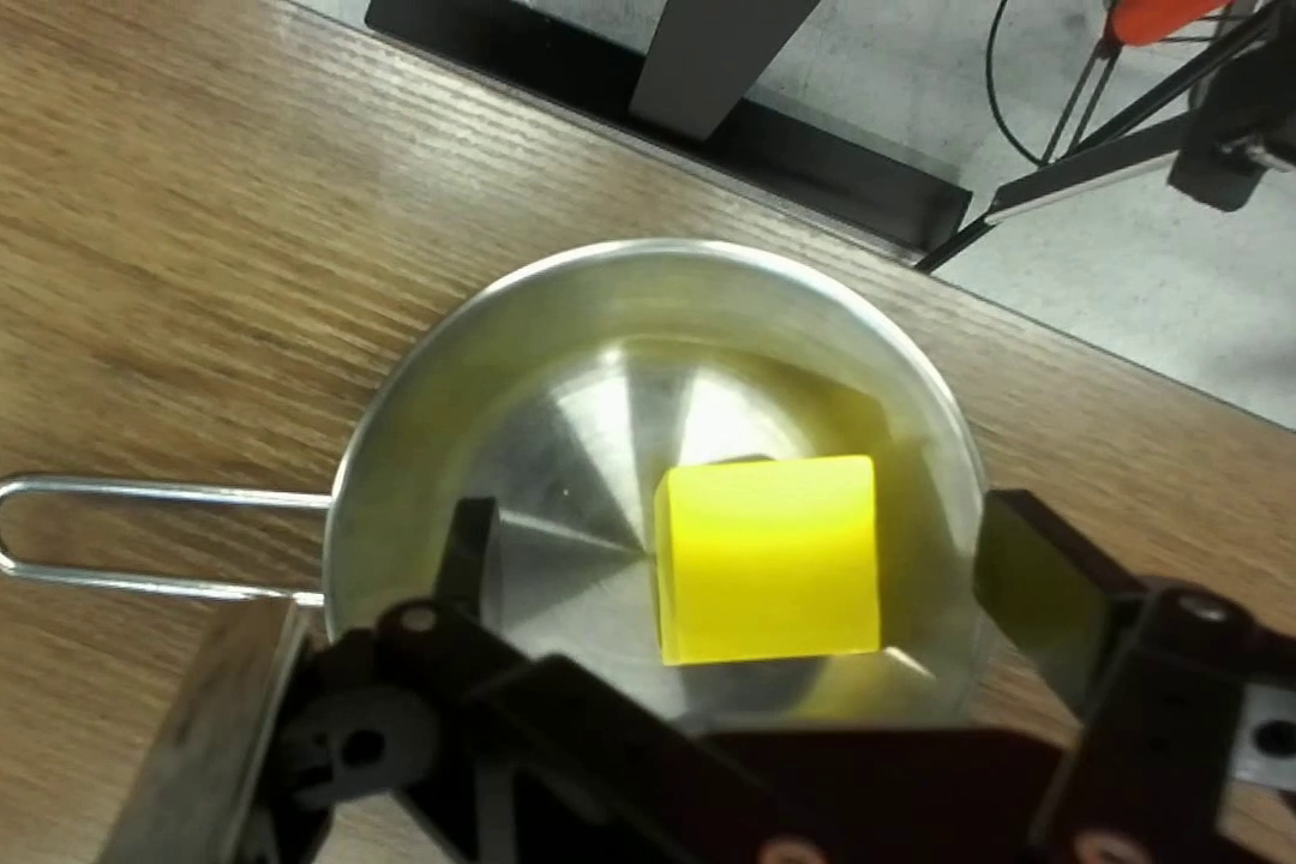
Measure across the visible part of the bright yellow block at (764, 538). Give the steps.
Real size ≈ 3.9 cm
Endpoints: (760, 460), (771, 658)
Size in pixels = √((771 − 760)² + (658 − 460)²) = 198 px
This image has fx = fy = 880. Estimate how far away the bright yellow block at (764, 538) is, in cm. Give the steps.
Depth = focal length × real size / size in pixels = 880 × 3.9 / 198 = 17.3 cm
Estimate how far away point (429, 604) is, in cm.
11.8
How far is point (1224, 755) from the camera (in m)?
0.083
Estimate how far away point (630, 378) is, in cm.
18.9
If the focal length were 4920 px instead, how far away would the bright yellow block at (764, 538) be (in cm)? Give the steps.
Depth = focal length × real size / size in pixels = 4920 × 3.9 / 198 = 96.9 cm
